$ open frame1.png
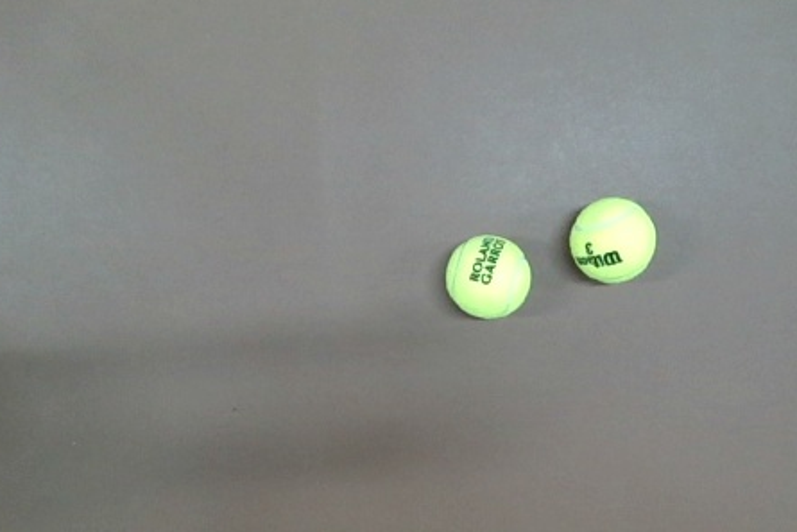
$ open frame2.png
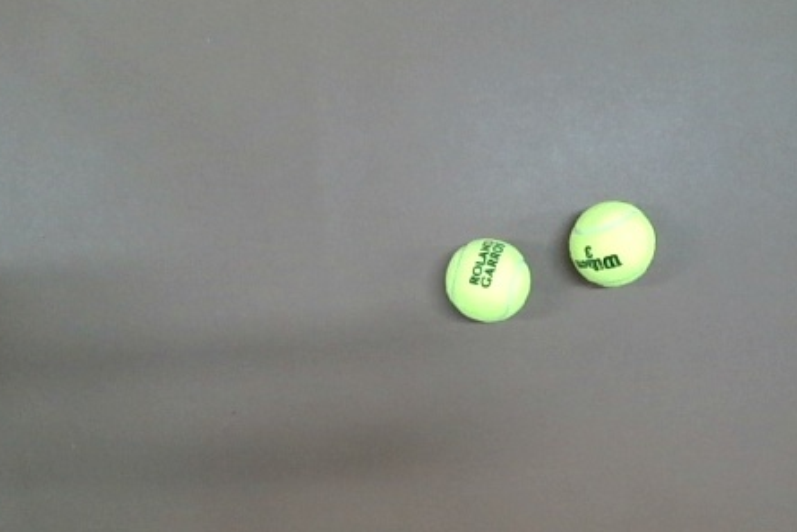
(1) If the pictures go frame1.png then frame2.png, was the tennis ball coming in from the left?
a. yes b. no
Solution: a. yes
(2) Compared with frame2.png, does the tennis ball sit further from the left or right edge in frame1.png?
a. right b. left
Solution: a. right
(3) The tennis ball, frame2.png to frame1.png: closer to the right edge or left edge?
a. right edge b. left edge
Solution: b. left edge
